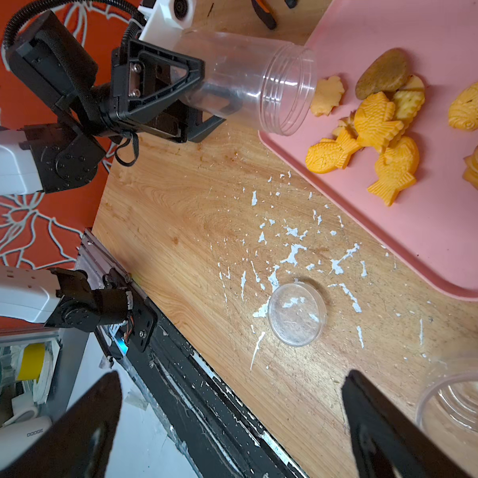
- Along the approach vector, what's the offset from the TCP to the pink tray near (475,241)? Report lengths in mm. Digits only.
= 130
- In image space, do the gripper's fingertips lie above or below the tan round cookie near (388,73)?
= Below
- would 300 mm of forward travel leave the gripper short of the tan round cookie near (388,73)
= No
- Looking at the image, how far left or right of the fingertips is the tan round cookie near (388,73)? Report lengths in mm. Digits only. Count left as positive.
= -150
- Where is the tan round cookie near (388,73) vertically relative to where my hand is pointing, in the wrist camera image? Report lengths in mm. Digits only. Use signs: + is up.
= 101
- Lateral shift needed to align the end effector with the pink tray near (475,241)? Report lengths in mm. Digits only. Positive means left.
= -195
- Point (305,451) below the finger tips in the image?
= Yes
